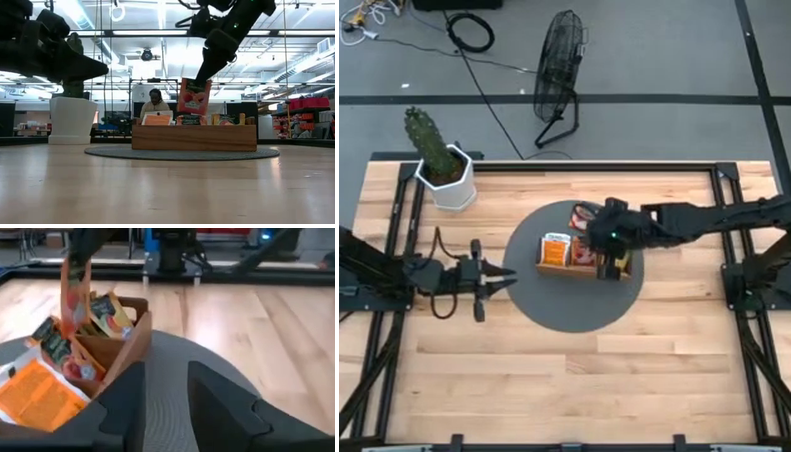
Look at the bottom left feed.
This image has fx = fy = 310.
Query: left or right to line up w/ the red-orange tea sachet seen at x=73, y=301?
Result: left
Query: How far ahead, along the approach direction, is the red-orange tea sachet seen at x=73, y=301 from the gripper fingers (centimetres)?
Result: 18.7
